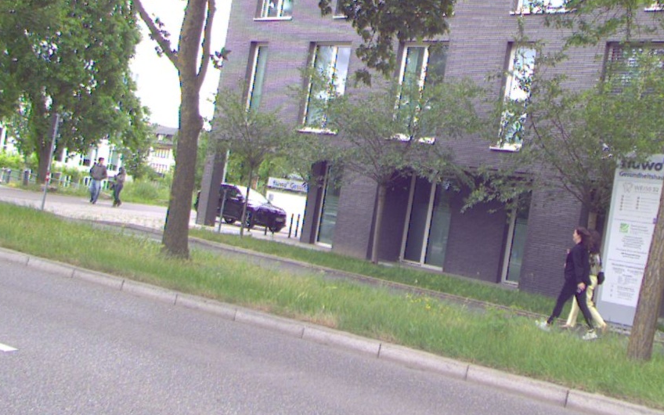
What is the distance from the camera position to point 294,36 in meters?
24.9

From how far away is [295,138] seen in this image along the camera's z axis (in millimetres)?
21570

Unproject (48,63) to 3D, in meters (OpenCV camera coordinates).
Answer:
(-12.24, -6.04, 34.87)

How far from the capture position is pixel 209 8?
13600 millimetres

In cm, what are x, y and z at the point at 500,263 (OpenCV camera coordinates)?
(467, 148, 2093)

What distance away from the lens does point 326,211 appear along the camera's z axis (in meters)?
25.2

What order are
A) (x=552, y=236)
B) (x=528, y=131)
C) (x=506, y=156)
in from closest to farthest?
(x=528, y=131) < (x=506, y=156) < (x=552, y=236)

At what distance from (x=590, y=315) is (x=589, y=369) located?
4869mm

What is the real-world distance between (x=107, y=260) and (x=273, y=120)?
10.5 metres

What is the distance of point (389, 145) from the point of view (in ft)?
63.3

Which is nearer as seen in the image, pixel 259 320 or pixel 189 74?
pixel 259 320

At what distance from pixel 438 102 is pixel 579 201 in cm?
420

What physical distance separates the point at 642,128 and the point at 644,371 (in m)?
6.66

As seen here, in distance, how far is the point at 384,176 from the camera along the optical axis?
18.3 m

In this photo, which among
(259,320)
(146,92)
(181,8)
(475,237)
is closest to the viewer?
(259,320)

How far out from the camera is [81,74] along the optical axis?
34.5 m

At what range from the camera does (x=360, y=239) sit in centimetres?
2233

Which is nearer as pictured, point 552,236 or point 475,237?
point 552,236

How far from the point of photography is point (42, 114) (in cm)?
3766

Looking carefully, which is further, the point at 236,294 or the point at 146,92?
the point at 146,92

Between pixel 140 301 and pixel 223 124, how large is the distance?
41.6ft

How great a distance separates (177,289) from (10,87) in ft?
95.3

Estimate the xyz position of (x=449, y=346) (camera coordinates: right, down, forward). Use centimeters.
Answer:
(122, 137, 784)
